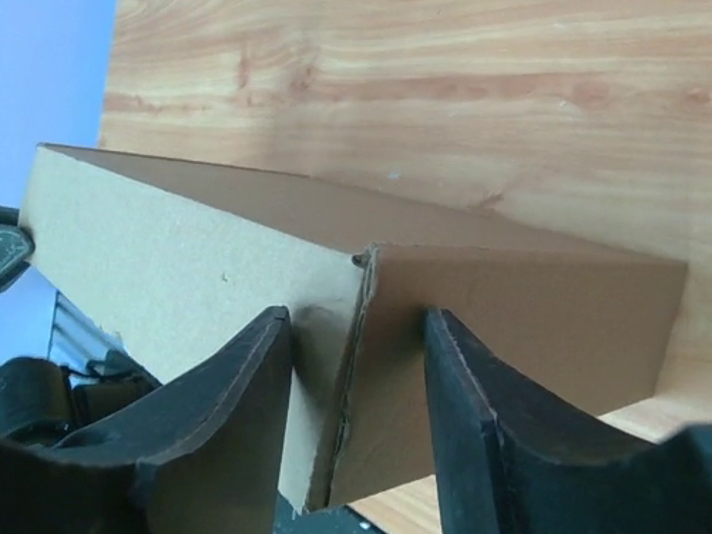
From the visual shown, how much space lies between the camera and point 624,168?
273 mm

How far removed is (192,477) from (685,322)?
238mm

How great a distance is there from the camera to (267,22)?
0.492m

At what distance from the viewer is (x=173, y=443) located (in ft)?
0.233

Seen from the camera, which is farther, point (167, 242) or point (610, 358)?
point (610, 358)

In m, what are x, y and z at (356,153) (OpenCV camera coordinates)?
(0.001, -0.076, 0.405)

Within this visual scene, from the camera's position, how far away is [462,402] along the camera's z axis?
0.325ft

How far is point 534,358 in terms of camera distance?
184 millimetres

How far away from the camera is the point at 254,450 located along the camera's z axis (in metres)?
0.107

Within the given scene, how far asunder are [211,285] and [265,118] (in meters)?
0.335

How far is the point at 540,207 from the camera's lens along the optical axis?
0.992 feet

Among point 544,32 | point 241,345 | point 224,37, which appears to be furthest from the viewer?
point 224,37

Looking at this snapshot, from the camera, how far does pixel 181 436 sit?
2.92 inches

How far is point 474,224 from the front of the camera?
0.841ft

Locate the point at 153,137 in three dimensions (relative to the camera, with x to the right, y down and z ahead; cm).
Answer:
(-21.2, -13.6, 63.6)

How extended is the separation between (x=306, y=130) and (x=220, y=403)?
376 mm

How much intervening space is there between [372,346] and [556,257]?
0.074m

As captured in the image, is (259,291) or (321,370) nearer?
(321,370)

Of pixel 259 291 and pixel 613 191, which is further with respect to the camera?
pixel 613 191

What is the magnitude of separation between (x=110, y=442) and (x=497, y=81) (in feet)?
0.981

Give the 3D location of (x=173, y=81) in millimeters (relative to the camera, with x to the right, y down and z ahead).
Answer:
(-184, -186, 609)

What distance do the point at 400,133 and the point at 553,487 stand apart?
338 mm

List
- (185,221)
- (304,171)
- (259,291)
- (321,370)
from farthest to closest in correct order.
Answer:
(304,171), (185,221), (259,291), (321,370)
